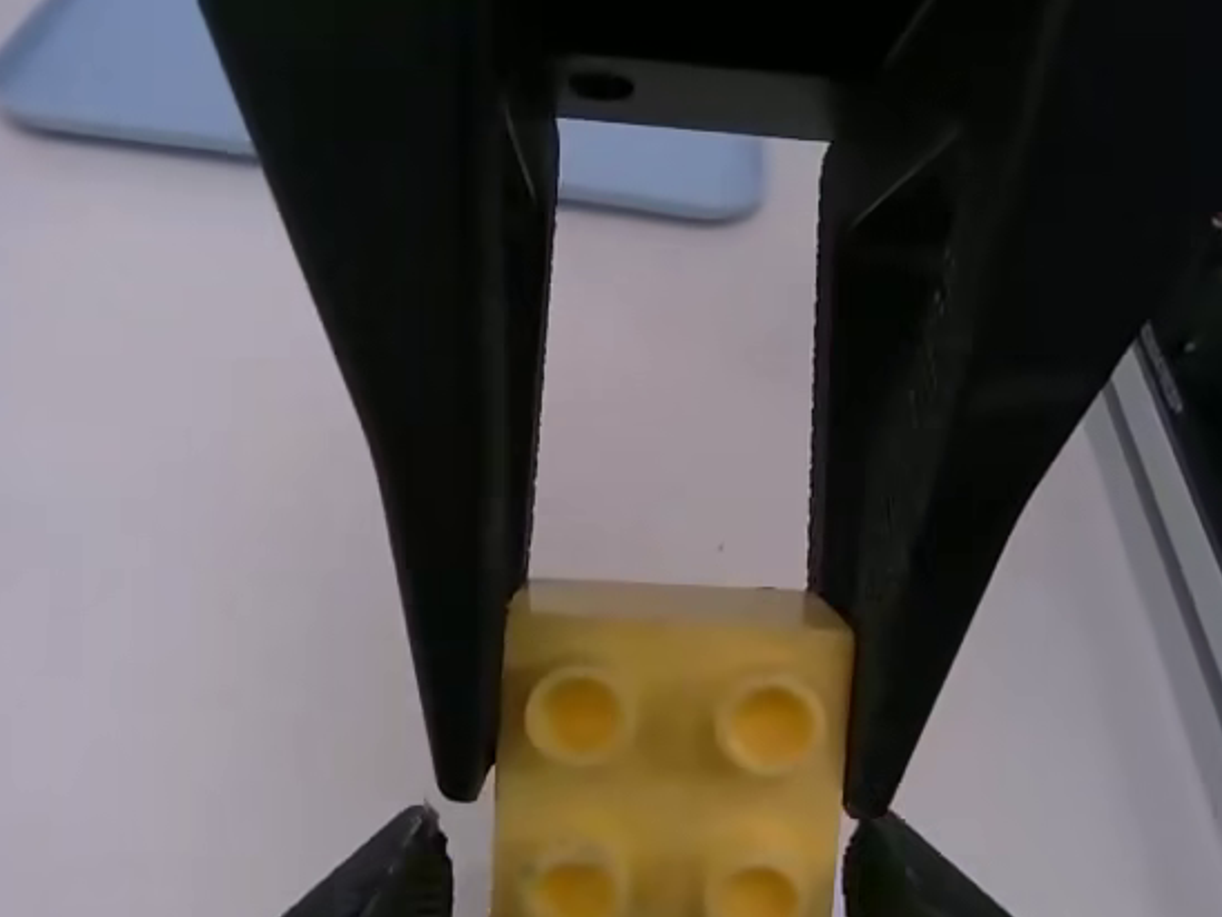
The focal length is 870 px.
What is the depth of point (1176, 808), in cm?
30.2
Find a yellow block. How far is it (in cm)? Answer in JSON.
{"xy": [676, 712], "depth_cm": 7.8}
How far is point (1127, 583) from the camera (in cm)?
35.4
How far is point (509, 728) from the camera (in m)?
0.079
